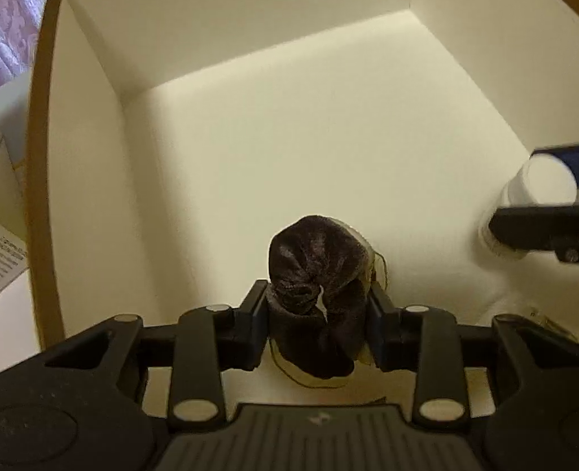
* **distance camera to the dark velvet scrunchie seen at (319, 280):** 13.6 cm.
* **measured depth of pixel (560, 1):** 15.2 cm.
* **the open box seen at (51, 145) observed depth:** 14.1 cm.
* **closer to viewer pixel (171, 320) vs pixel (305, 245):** Pixel (305, 245).
